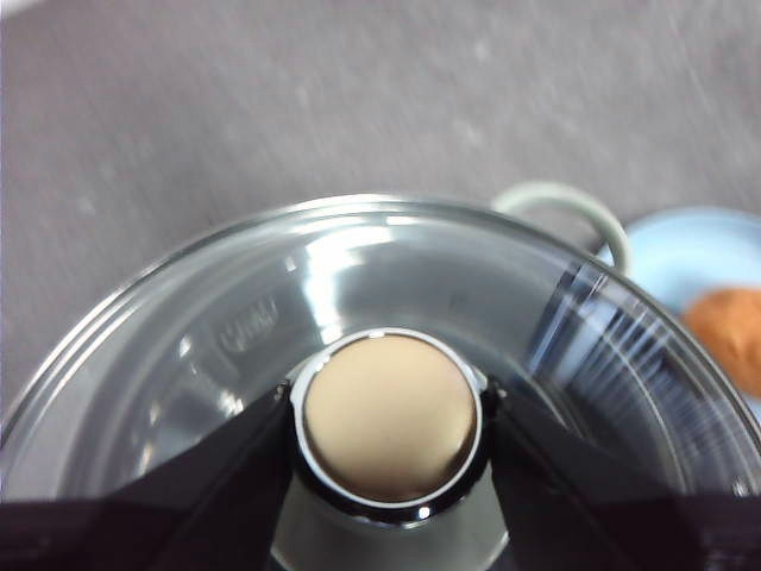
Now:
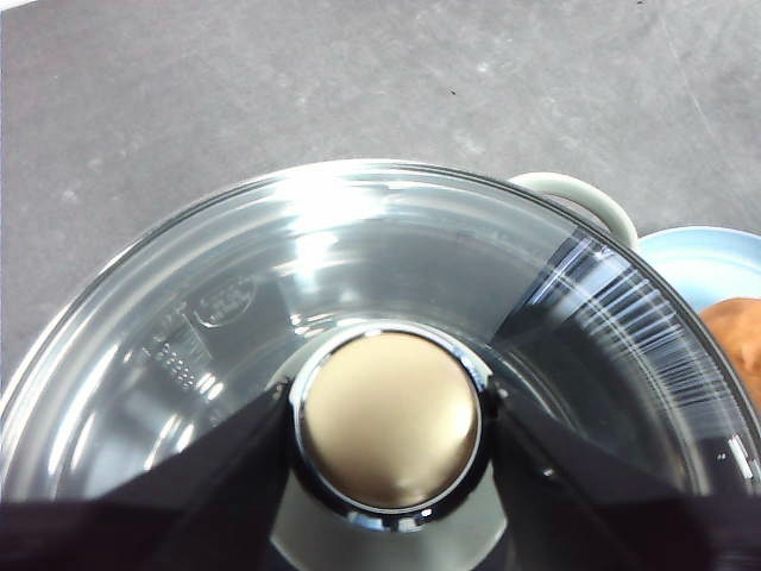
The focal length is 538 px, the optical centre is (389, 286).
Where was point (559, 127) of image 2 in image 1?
[558, 110]
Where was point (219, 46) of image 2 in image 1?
[217, 42]
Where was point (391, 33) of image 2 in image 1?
[387, 18]
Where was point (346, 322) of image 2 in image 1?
hidden
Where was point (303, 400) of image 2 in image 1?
moved
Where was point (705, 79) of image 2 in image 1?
[704, 50]
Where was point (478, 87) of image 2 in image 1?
[476, 71]
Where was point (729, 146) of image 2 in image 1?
[726, 121]
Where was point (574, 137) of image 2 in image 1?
[573, 120]
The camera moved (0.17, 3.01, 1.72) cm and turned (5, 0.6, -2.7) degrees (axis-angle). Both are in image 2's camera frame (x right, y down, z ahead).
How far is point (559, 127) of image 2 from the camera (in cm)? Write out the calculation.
Same point in image 1: (558, 110)
Lens distortion: small
With the camera's turn undone = (558, 110) rotated by (-5, -0.6, 2.7) degrees = (555, 169)
Disparity in y = 169 - 127 = 42 px
Pixels from centre = 169 - 286 = -117 px
Depth = (focal length * move down - pixels from centre * move ahead) / disparity = (538 * 3.01 - (-117) * 1.72) / 42 = (1619.38 - (-201.24)) / 42 = 1820.62 / 42 = 43.3 cm
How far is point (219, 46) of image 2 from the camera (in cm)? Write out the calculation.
Same point in image 1: (217, 42)
Lens distortion: small
With the camera's turn undone = (217, 42) rotated by (-5, -0.6, 2.7) degrees = (227, 88)
Disparity in y = 88 - 46 = 42 px
Pixels from centre = 88 - 286 = -198 px
Depth = (focal length * move down - pixels from centre * move ahead) / disparity = (538 * 3.01 - (-198) * 1.72) / 42 = (1619.38 - (-340.56)) / 42 = 1959.94 / 42 = 46.7 cm
